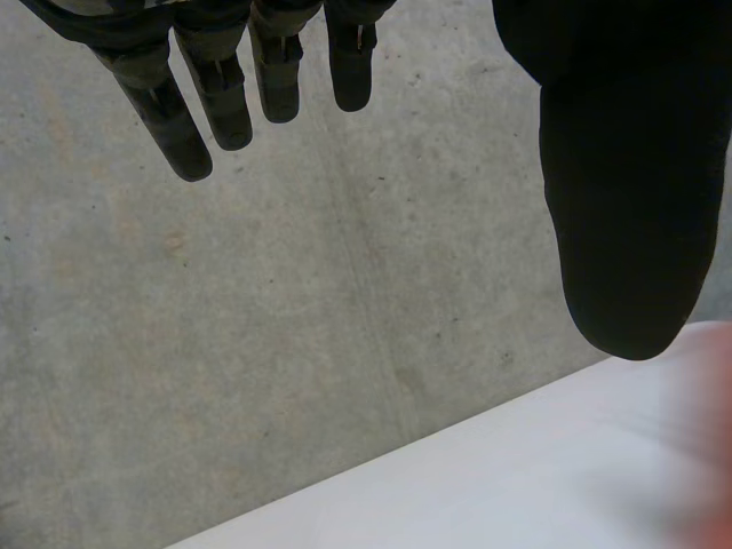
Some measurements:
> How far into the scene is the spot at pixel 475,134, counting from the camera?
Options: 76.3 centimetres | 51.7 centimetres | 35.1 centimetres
76.3 centimetres
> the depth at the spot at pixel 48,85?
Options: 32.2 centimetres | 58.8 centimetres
58.8 centimetres
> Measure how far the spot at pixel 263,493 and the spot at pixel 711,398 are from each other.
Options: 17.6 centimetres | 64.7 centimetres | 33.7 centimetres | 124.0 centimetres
64.7 centimetres
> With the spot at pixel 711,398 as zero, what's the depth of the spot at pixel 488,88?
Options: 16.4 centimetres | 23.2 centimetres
16.4 centimetres
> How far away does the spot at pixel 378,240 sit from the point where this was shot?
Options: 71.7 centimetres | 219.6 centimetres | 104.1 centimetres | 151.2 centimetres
71.7 centimetres
